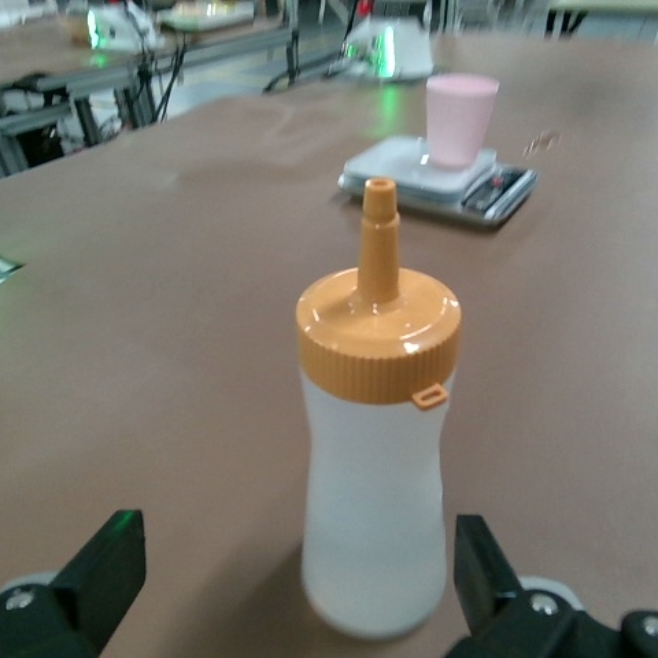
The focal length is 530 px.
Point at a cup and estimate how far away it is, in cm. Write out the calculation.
Location: (459, 96)
Edge pixels: (462, 74), (462, 167)
Apparent size = 167 - 74 = 93 px
Real size ≈ 9.8 cm
Depth = focal length * real size / apparent size = 530 * 9.8 / 93 = 55.8 cm
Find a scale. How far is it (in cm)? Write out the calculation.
Location: (480, 195)
Edge pixels: (356, 156), (525, 198)
Apparent size = sqrt((525 - 356)^2 + (198 - 156)^2) = 174 px
Real size ≈ 20.1 cm
Depth = focal length * real size / apparent size = 530 * 20.1 / 174 = 61.2 cm
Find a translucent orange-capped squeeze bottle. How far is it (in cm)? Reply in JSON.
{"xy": [380, 322], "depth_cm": 15.8}
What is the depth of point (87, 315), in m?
0.450
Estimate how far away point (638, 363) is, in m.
0.381
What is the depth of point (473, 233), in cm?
55.0
